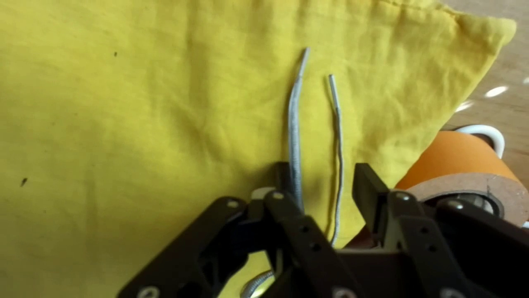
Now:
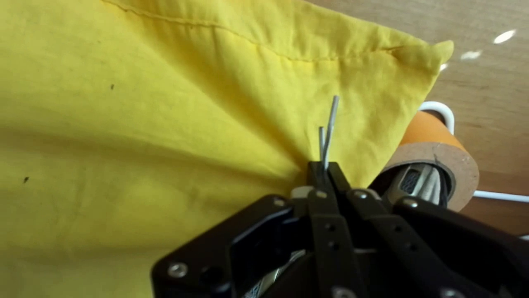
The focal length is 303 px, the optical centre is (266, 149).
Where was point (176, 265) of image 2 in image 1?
on the gripper
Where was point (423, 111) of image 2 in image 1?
[472, 134]
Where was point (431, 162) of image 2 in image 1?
[482, 194]
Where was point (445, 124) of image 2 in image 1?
[494, 148]
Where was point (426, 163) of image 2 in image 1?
[477, 194]
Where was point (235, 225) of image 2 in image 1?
on the gripper
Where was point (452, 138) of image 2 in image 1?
[506, 168]
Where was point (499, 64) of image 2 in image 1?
out of view
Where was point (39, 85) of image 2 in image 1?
[72, 88]
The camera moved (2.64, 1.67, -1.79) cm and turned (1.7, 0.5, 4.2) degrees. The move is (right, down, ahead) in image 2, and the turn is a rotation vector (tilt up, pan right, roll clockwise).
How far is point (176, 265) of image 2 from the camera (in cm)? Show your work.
Match in image 1: it moves with the camera, so can't triangulate
Estimated depth: about 8.6 cm
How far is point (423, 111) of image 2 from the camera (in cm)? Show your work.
Match in image 1: (472, 134)
Lens distortion: small
With the camera's turn undone = (472, 134) rotated by (-1.7, -0.5, -4.2) degrees = (466, 128)
Parallax in x = 466 - 423 = 43 px
Pixels from centre = 466 - 266 = 200 px
Depth = (focal length * move right - pixels from centre * move ahead) / parallax = (303 * 2.64 - 200 * (-1.79)) / 43 = (799.92 - (-358)) / 43 = 1157.92 / 43 = 26.9 cm
